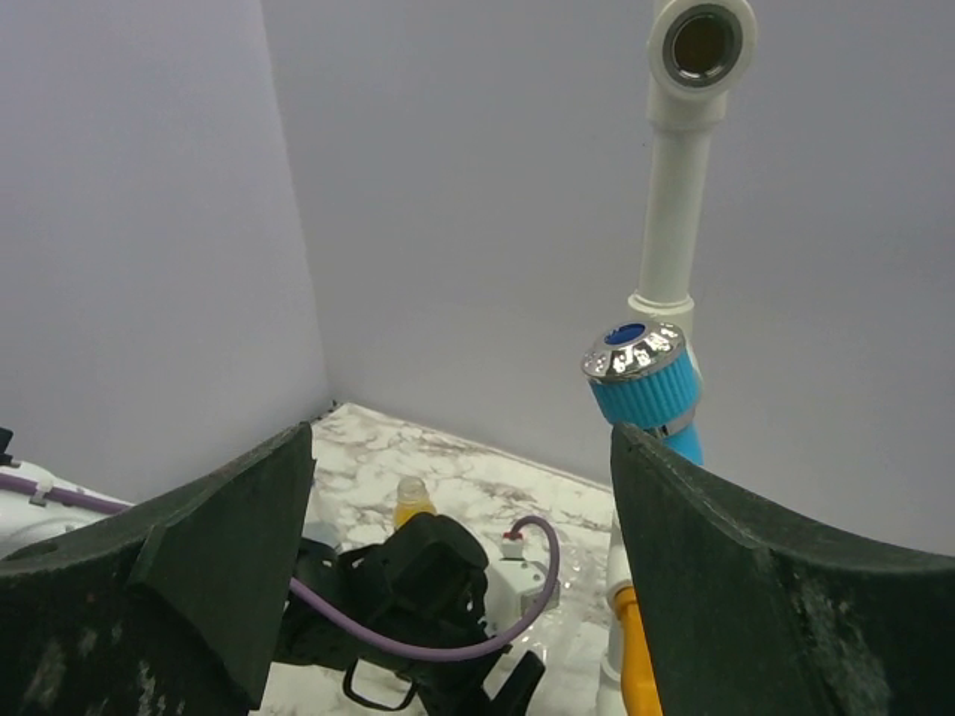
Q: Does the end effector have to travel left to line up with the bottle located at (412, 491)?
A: yes
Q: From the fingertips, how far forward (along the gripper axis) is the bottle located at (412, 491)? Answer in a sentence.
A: The forward distance from the fingertips along the gripper's pointing direction to the bottle located at (412, 491) is 7.4in.
